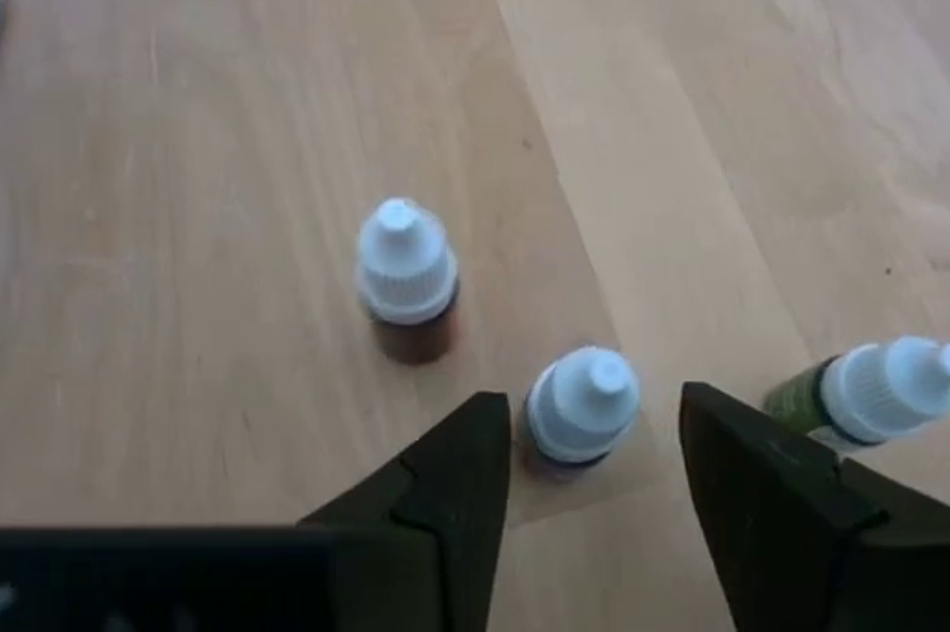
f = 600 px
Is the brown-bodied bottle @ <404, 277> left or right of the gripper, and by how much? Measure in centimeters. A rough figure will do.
Left by 3 cm.

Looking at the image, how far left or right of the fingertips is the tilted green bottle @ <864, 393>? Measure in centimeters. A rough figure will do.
Right by 5 cm.

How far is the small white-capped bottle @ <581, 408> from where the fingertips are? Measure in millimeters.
Approx. 11 mm.

